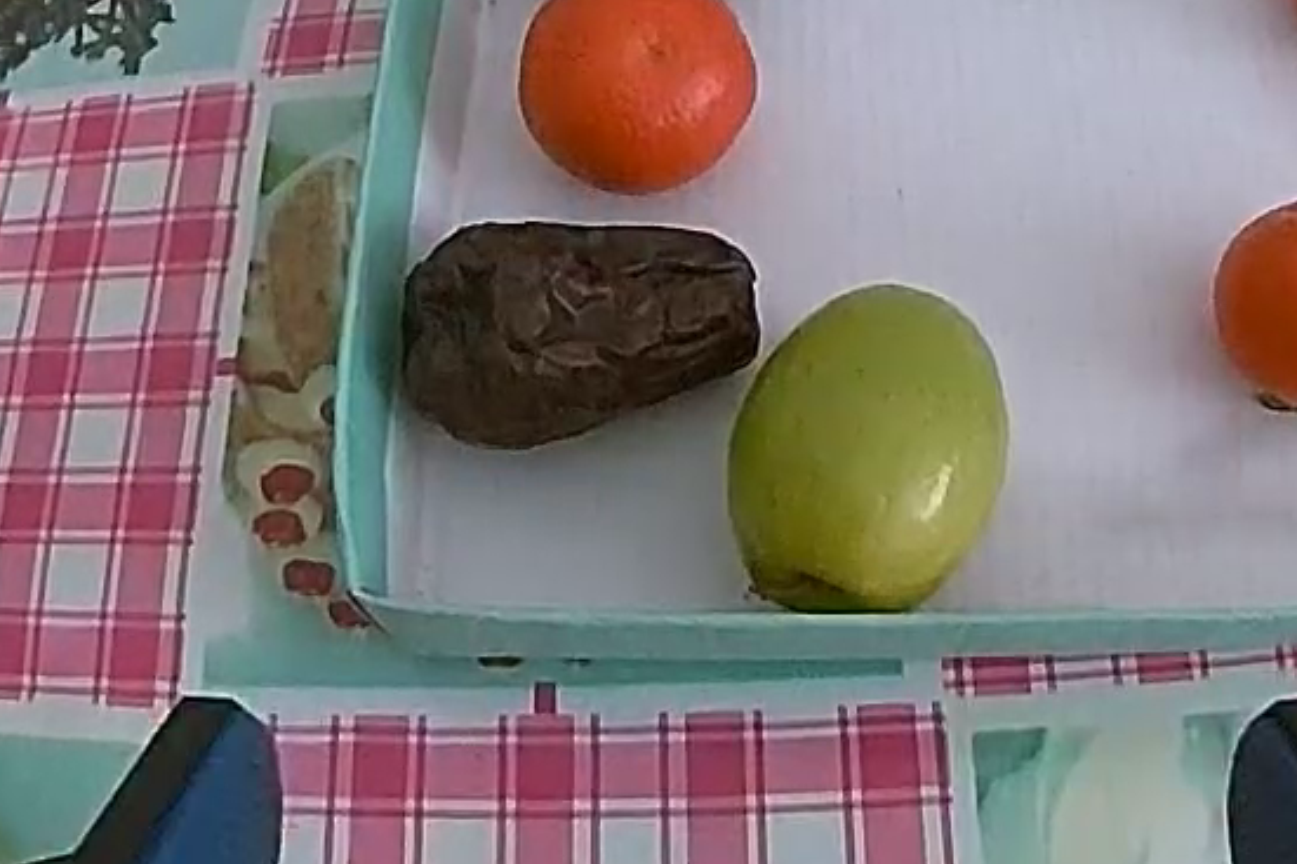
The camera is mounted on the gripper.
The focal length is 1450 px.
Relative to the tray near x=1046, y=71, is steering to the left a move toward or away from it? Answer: away from
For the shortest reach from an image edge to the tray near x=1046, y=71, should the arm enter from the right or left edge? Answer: right
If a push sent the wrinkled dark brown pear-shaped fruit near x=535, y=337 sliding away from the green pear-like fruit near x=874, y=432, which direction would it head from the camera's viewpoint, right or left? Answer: left
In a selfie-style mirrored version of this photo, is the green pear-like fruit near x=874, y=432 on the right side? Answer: no
